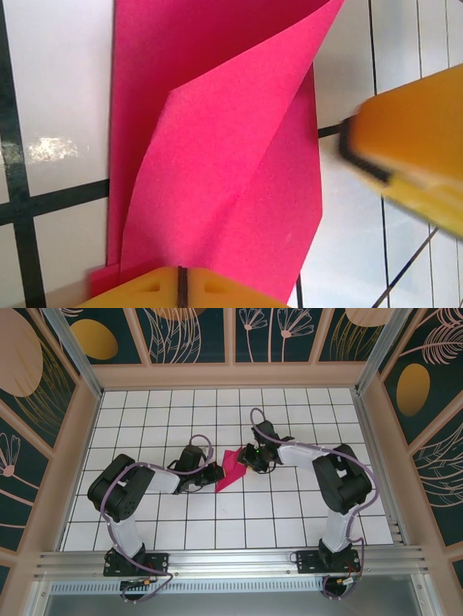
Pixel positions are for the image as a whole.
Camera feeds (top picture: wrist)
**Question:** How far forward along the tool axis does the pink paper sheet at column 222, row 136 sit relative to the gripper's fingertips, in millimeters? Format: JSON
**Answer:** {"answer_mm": 21}

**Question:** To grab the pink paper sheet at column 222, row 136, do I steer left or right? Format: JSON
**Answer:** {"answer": "right"}

